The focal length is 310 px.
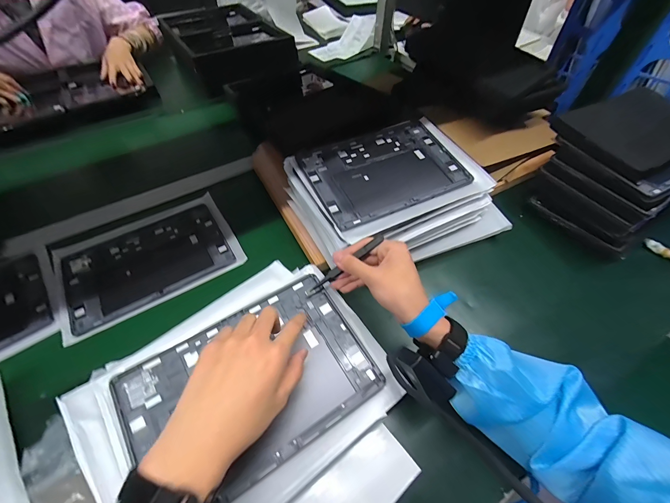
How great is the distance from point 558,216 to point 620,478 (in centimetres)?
42.6

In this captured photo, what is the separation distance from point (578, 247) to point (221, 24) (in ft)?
4.36

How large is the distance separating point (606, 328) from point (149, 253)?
80.5cm

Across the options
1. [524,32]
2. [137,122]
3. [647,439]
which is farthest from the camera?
[524,32]

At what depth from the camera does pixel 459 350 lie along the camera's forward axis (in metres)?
0.34

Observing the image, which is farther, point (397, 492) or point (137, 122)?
point (137, 122)

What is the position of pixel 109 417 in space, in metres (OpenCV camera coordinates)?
(-0.229, 0.168, 0.314)

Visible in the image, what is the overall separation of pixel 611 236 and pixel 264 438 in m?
0.60

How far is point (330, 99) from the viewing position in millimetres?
961

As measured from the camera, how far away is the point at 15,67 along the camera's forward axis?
0.88m

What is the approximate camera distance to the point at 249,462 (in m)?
0.31

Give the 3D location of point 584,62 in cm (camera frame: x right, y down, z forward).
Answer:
(55.2, -41.7, 68.1)

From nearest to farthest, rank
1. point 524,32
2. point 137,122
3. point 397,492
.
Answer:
point 397,492, point 137,122, point 524,32

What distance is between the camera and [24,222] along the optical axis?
0.90 metres

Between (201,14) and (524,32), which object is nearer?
(201,14)

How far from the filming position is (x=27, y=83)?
91.2cm

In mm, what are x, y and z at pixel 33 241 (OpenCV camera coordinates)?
(-551, -18, 565)

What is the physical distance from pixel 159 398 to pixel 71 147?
997 millimetres

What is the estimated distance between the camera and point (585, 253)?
542mm

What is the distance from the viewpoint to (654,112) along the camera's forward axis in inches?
19.16

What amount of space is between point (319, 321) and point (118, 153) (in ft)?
3.48

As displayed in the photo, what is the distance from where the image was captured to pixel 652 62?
1.975 feet

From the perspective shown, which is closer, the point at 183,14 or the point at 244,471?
the point at 244,471
